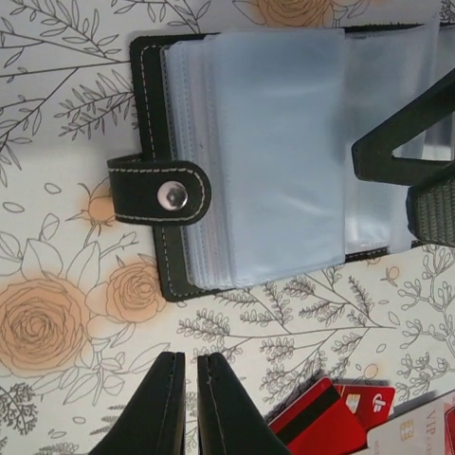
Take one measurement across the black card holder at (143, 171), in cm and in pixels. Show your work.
Real size ≈ 10.3 cm
Opposite edges: (154, 36), (167, 300)
Apparent size = sqrt((167 - 154)^2 + (300 - 36)^2) = 264 px
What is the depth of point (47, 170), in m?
0.151
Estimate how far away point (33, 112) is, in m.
0.146
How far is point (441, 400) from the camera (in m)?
0.236
